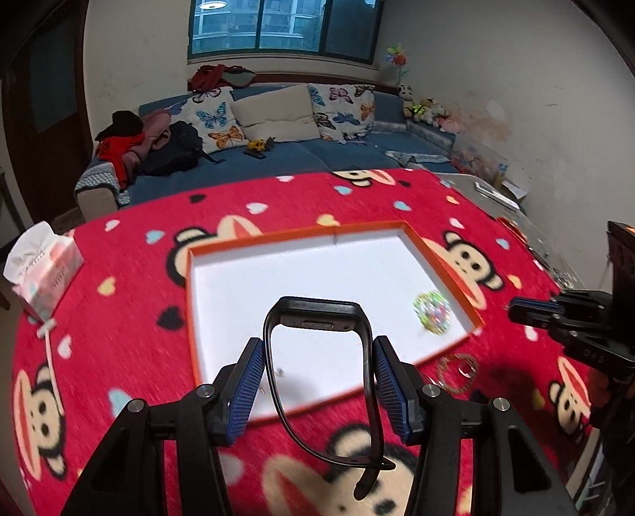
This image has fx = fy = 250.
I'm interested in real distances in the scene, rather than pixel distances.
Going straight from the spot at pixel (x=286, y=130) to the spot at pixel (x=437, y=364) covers 166.8 cm.
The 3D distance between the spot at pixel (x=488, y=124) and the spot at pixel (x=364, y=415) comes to 225.6 cm.
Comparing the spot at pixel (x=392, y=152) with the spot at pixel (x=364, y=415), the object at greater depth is the spot at pixel (x=392, y=152).
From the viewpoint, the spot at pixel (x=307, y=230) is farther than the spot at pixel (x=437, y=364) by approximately 7.6 cm.
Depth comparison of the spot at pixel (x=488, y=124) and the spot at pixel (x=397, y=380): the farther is the spot at pixel (x=488, y=124).
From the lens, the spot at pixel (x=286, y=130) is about 153.5 cm away.
